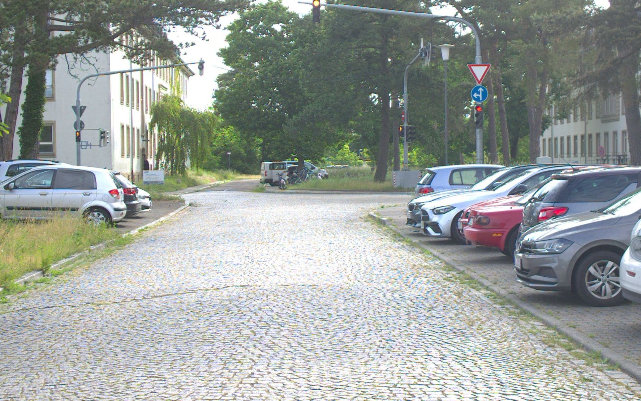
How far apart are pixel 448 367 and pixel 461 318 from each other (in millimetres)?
3118

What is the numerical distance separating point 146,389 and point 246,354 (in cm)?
165

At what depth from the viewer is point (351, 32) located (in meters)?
69.8

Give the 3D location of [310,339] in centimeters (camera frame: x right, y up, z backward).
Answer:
(-9, -118, -1059)

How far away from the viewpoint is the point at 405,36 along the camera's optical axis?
2912 inches

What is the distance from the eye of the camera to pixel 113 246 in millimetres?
23623

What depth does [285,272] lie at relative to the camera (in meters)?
17.2

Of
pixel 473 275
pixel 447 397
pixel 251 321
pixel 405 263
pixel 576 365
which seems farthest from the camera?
pixel 405 263

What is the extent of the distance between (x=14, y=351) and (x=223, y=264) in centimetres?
815

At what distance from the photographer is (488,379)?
8797 mm

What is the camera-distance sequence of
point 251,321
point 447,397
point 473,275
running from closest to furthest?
point 447,397 → point 251,321 → point 473,275

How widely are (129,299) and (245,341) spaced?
3946 millimetres

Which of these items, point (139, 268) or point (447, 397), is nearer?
point (447, 397)

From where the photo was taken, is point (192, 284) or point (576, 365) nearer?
point (576, 365)

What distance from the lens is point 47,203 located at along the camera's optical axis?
91.1 ft

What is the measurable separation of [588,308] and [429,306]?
5.66 ft

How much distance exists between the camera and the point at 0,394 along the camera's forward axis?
8346 mm

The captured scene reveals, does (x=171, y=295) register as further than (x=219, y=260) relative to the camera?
No

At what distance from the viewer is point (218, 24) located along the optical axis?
46682mm

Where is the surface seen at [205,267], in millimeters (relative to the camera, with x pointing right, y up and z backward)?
(-1671, -966, -17910)

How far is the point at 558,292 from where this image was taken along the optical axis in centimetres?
1349

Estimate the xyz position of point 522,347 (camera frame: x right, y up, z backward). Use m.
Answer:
(1.73, -1.25, -10.65)

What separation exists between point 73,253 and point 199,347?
10.4m
